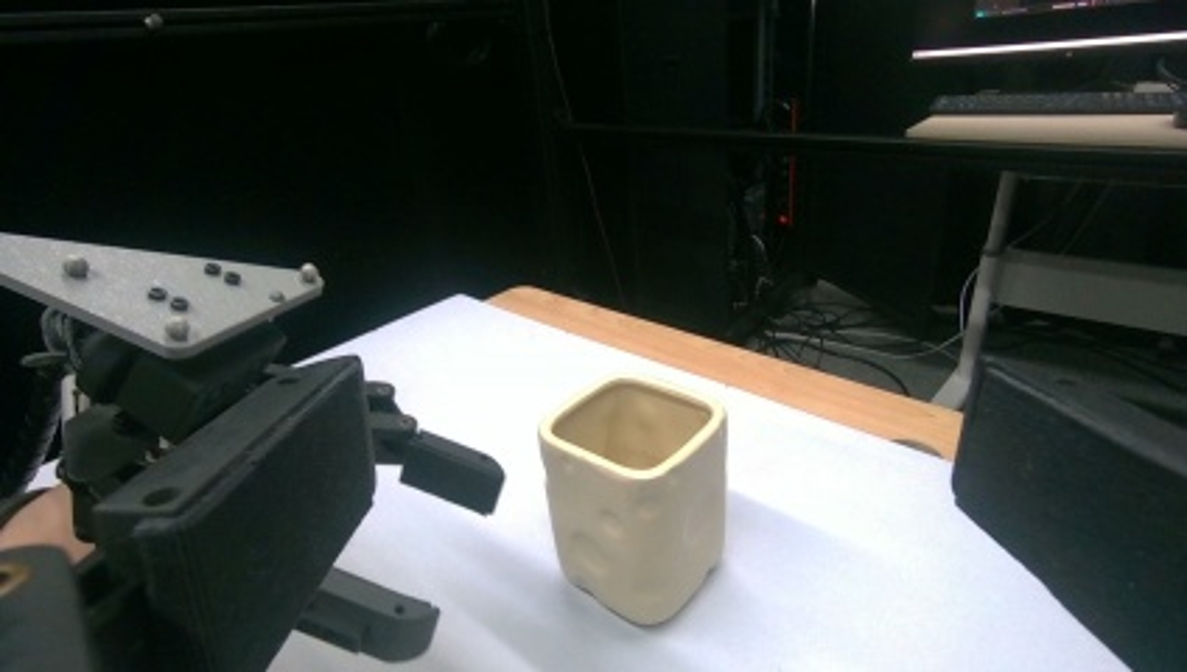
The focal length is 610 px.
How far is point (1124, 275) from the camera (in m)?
1.369
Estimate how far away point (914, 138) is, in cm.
105.8
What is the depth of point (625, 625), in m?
0.330
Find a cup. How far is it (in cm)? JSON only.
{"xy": [636, 494], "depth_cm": 28.0}
